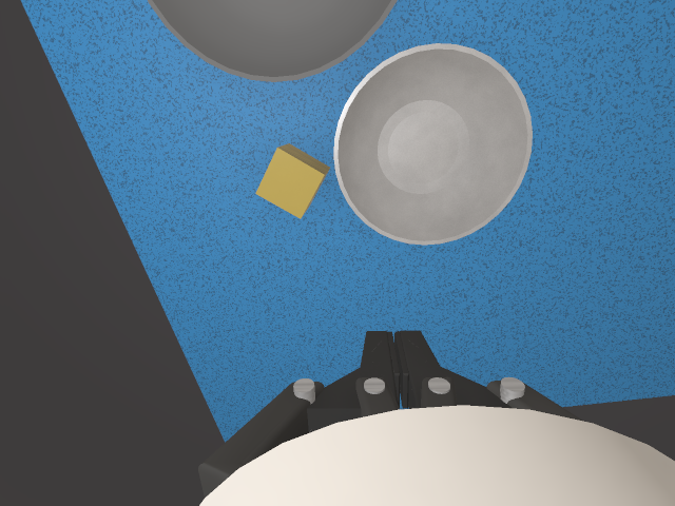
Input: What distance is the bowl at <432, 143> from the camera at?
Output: 0.271 m
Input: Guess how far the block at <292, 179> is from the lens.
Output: 0.257 m
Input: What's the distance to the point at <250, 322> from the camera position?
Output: 0.350 m
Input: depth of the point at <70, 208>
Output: 1.181 m
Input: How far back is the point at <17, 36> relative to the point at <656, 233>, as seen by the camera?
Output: 0.720 m
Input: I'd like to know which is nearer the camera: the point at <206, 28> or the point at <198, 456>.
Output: the point at <206, 28>
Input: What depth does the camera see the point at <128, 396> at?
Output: 1.466 m
